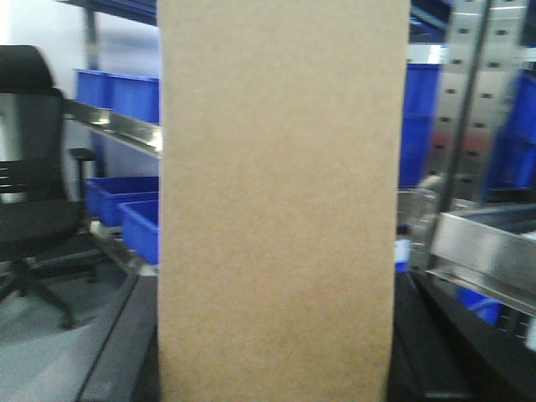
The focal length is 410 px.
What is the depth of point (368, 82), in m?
0.079
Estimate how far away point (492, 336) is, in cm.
7.5
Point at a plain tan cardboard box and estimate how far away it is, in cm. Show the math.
Position in the image: (283, 88)
Edges: (162, 201), (394, 201)
Span in the image = 394 - 162 = 232 px
Actual span ≈ 4.6 cm
Depth = focal length × actual span / span in the image = 410 × 4.6 / 232 = 8.1 cm
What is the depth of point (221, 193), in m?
0.080
